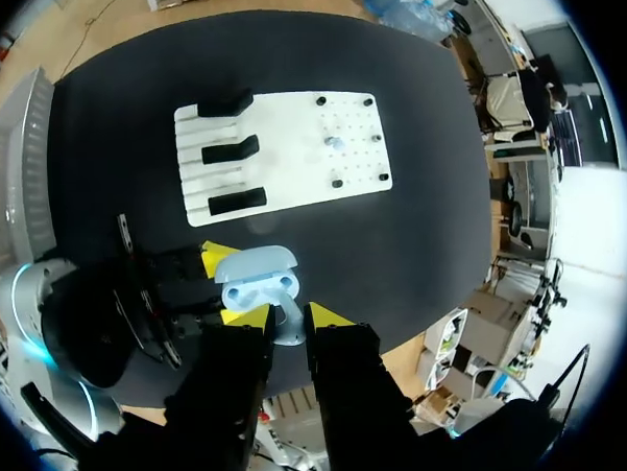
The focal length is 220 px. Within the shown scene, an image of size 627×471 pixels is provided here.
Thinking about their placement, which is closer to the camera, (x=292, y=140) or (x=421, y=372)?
(x=292, y=140)

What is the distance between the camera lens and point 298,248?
29.8 cm

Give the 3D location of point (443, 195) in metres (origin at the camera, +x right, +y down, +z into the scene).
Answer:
(0.261, -0.075, 0.380)

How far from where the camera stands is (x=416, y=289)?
0.389 m

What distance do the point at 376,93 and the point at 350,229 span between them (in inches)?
9.08

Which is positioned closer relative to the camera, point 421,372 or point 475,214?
point 475,214

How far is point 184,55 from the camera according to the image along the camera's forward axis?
0.641 feet

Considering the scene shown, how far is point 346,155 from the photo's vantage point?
294 mm

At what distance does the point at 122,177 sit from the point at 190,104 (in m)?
0.133

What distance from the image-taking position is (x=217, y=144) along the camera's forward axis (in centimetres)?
23.6

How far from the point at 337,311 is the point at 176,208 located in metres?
0.278

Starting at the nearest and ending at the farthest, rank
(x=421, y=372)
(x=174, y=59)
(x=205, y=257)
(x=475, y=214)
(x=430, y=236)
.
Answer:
1. (x=205, y=257)
2. (x=174, y=59)
3. (x=430, y=236)
4. (x=475, y=214)
5. (x=421, y=372)

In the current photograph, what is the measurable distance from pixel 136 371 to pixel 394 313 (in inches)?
19.12

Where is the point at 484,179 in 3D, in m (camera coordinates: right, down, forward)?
(0.456, -0.140, 0.439)

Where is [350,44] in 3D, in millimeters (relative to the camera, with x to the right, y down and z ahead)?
(71, -328, 271)

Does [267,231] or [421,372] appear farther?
[421,372]

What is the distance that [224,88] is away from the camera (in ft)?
0.752

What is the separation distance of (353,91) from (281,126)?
0.450ft

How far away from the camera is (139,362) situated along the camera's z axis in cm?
23.3

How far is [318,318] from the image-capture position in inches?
3.84

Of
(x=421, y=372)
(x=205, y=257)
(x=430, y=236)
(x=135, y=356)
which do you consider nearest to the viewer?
(x=205, y=257)

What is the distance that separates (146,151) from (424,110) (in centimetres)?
47.0

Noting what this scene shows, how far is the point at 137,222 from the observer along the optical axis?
0.721ft
